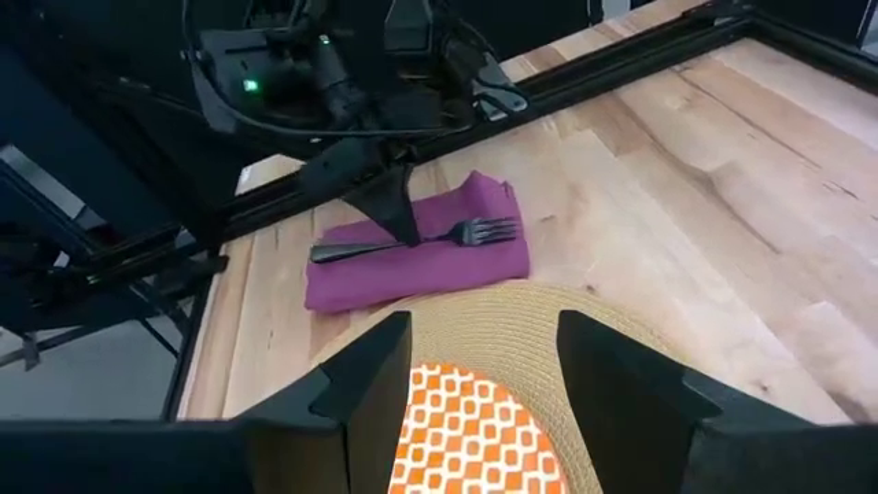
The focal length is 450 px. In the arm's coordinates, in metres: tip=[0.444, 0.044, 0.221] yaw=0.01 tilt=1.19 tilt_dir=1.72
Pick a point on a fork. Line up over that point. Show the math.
Fork: pixel (475, 232)
Where the gripper would land: below the picture
Gap right in the picture ≈ -0.042 m
Gap up in the picture ≈ 0.255 m
Picture right, in the arm's axes = (cos(yaw), sin(yaw)) = (cos(0.01), sin(0.01)) = (1.000, 0.010)
Picture up, in the arm's axes = (-sin(yaw), cos(yaw)) = (-0.010, 1.000)
Move = gap right · picture right + gap up · picture up = -0.042 · (1.000, 0.010) + 0.255 · (-0.010, 1.000) = (-0.045, 0.255) m
Goal = tip + move = (0.444, 0.044) + (-0.045, 0.255) = (0.399, 0.299) m
Distance to move = √((-0.045)² + 0.255²) = 0.259 m
Lined up before moving (within 0.02 m)? 0.259 ≥ 0.02, so no
